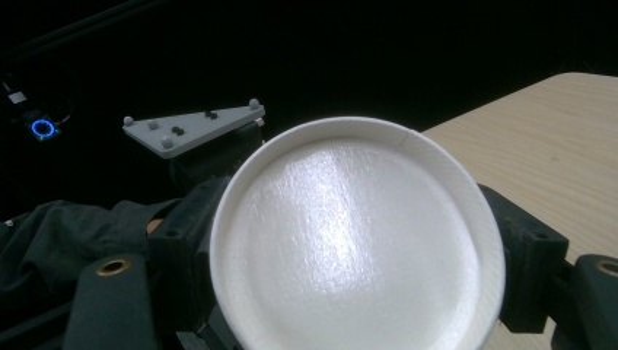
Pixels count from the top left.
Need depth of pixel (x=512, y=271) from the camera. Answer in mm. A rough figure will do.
72

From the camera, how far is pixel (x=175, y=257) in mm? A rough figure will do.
65

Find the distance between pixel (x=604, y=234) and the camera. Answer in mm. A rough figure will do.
267

